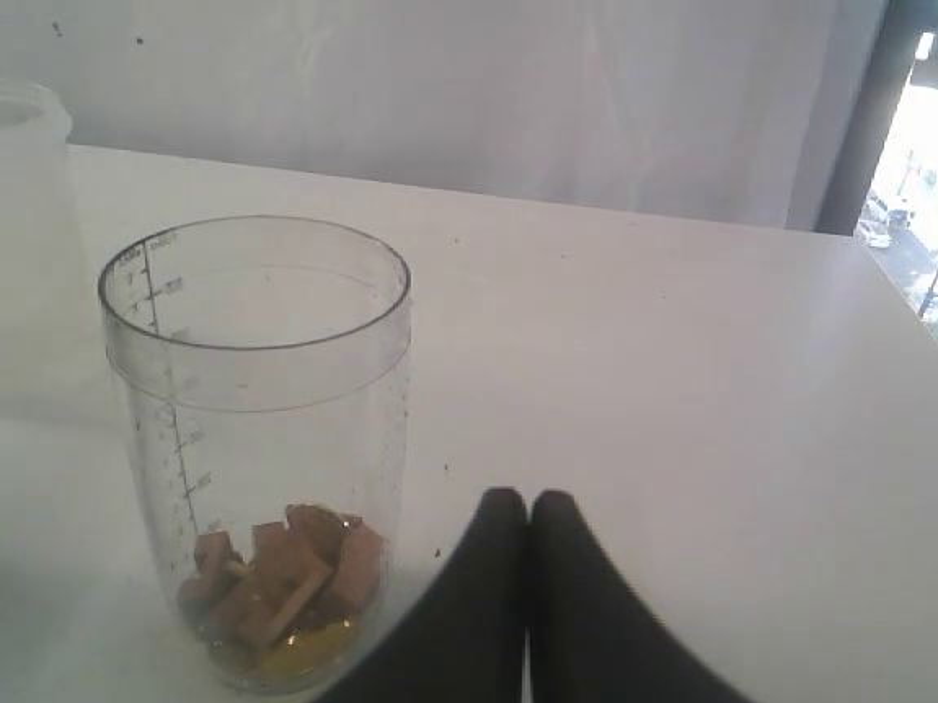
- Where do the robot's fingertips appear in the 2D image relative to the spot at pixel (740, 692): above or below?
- Above.
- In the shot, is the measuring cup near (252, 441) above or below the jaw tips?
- Above.
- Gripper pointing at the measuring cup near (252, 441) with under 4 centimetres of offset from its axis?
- No.
